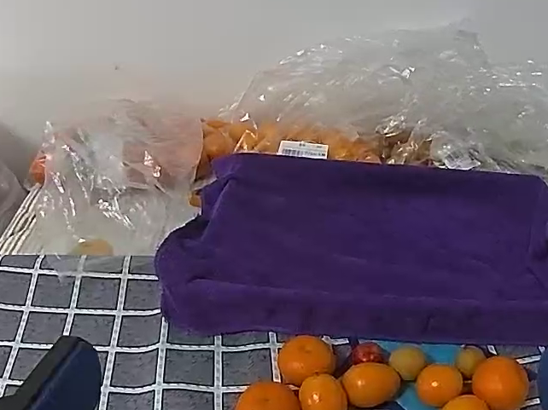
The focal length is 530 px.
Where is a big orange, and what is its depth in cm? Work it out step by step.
Pixel: (303, 355)
Opposite edges: (278, 368), (331, 347)
Size in the image = √((331 - 278)² + (368 - 347)²) = 57 px
True size ≈ 3.9 cm
Depth = focal length × true size / size in the image = 530 × 3.9 / 57 = 36.3 cm
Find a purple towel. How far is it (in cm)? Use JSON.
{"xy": [294, 244], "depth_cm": 47.2}
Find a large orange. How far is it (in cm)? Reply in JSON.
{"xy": [265, 409], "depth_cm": 30.7}
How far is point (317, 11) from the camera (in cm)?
61.1
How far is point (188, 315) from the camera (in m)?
0.381
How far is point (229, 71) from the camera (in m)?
0.642
